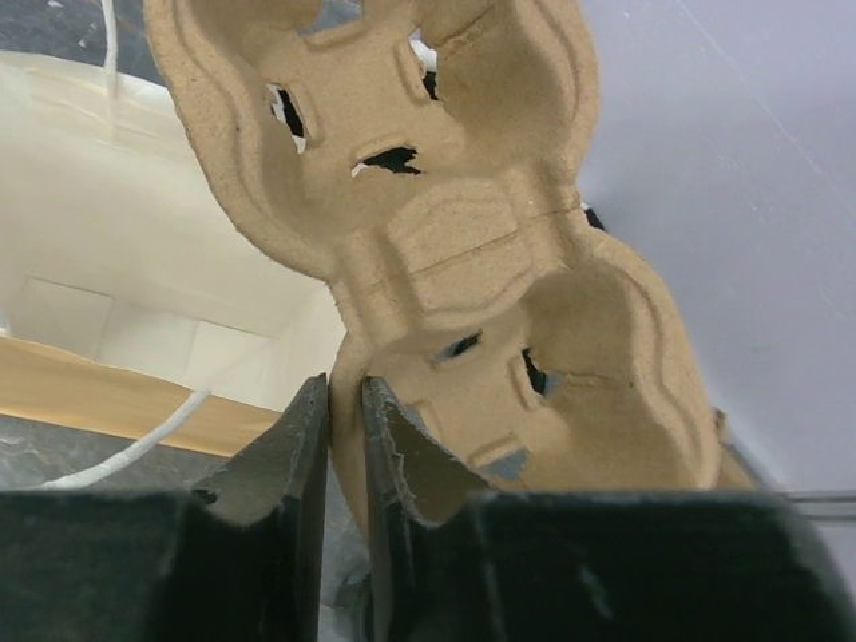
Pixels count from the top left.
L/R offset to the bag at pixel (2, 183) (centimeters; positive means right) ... -19
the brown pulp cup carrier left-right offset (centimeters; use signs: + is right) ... +3
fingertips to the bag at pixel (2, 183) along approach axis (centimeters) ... 18
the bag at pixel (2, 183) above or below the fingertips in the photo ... above
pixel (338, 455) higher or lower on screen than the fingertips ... lower
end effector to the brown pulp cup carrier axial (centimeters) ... 2
